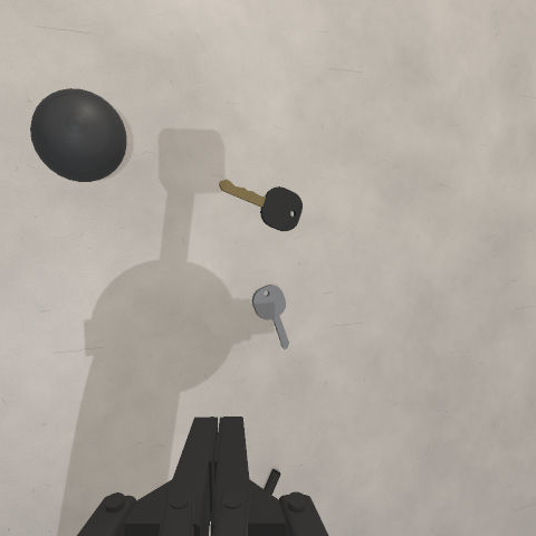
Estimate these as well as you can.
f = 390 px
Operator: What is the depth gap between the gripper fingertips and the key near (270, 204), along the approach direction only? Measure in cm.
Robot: Still 13.9 centimeters.
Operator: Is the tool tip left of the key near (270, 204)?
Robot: yes
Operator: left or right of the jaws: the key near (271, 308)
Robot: Right.
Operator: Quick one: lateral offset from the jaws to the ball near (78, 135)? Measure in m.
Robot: Close to 0.068 meters left.
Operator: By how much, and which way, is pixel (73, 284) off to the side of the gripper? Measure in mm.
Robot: About 89 millimeters left.
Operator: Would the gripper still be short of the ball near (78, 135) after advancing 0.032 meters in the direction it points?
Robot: yes
